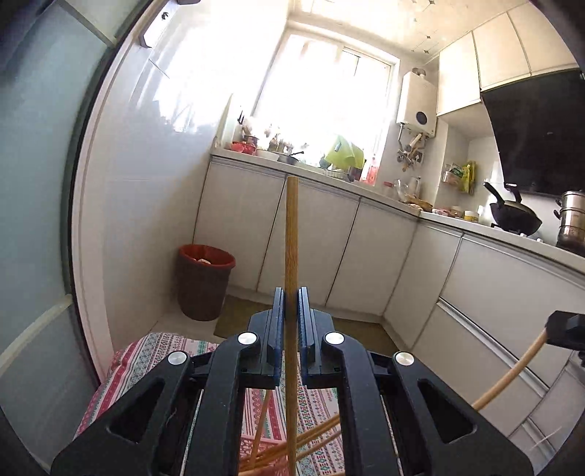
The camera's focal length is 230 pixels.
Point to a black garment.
Black garment not visible
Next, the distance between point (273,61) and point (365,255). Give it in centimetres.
166.0
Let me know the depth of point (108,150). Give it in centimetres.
21.6
